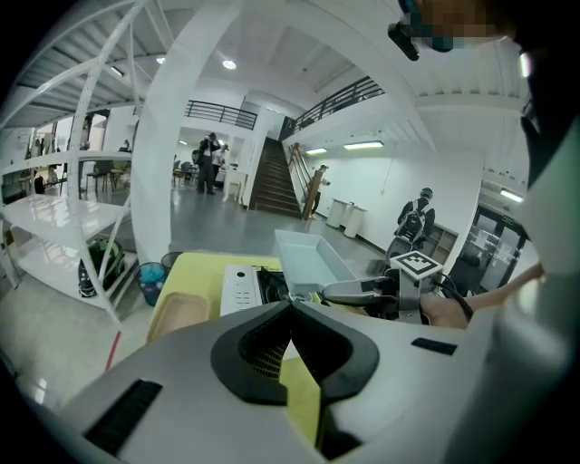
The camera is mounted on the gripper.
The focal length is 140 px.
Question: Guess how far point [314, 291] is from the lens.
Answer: approx. 24 centimetres

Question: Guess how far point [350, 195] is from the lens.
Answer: approx. 338 centimetres

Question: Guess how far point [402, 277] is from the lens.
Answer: approx. 14 centimetres

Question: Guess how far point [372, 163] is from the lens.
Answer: approx. 283 centimetres

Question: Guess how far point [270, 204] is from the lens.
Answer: approx. 310 centimetres

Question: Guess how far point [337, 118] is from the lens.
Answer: approx. 244 centimetres

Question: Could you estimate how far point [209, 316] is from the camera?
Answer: approx. 25 centimetres

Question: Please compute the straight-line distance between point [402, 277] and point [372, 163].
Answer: approx. 373 centimetres

